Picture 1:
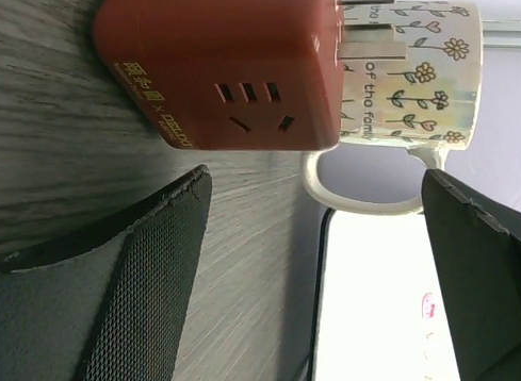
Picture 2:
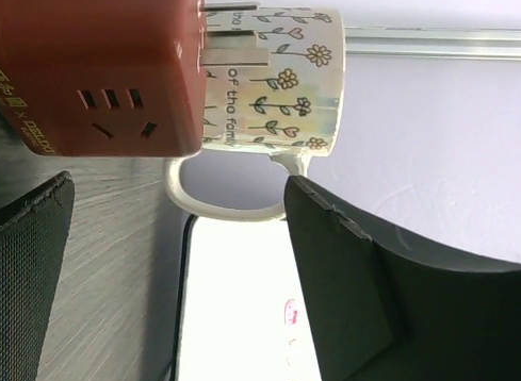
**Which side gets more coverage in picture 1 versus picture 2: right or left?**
left

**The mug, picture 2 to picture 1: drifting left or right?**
right

